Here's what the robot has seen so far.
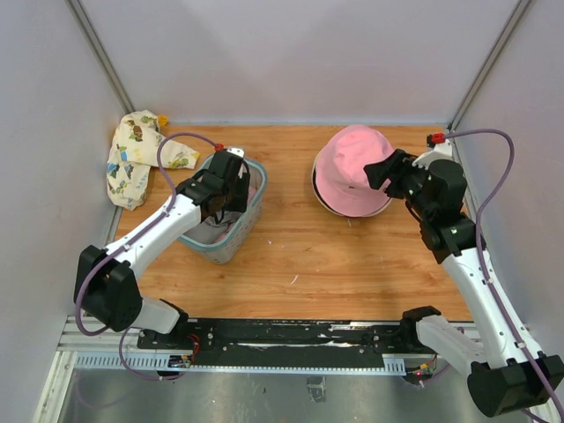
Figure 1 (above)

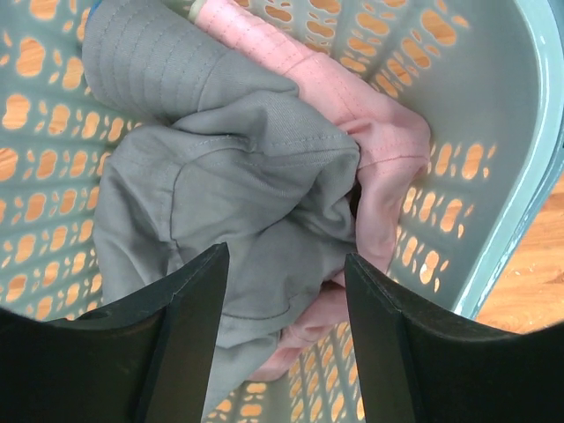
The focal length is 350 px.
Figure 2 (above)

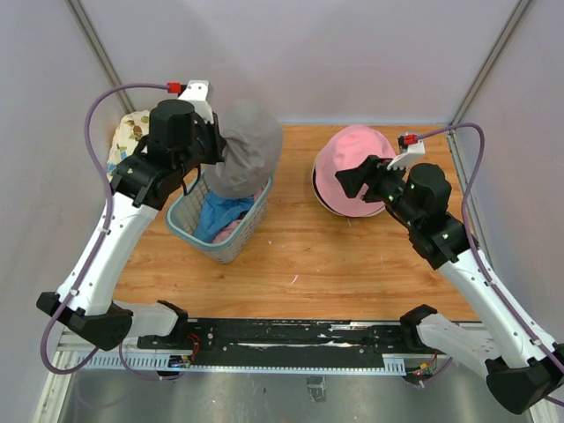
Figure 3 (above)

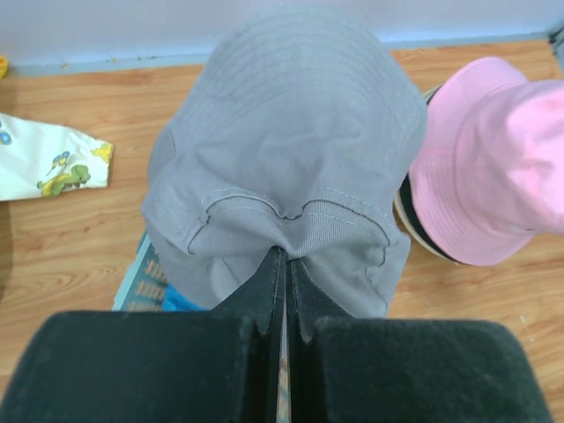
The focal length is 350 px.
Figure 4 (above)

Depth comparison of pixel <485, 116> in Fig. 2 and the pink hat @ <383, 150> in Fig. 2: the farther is the pink hat @ <383, 150> in Fig. 2.
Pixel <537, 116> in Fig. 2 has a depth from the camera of 10.1 cm.
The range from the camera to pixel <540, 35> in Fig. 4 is 74.6 cm.
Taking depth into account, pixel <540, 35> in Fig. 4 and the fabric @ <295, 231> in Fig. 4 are 91.4 cm apart.
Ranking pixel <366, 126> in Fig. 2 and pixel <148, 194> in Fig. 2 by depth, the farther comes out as pixel <148, 194> in Fig. 2.
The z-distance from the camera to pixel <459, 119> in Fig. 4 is 41.4 cm.
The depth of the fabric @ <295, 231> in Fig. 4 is 13.5 cm.
